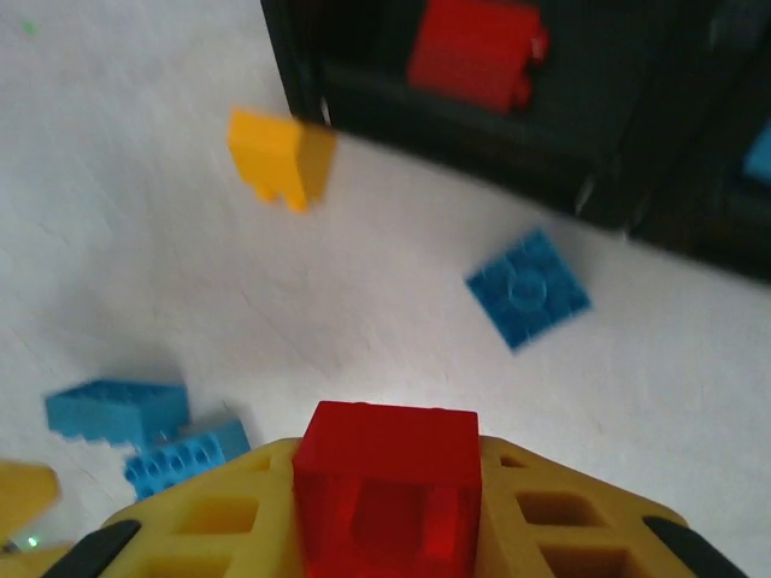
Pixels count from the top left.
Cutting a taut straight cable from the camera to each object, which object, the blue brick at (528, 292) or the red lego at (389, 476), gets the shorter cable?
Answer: The red lego.
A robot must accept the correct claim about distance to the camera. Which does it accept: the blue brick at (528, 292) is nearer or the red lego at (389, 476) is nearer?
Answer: The red lego is nearer.
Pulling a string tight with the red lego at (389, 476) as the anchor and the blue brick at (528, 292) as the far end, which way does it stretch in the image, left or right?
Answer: Right.
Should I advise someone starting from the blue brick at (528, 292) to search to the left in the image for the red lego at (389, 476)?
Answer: Yes.
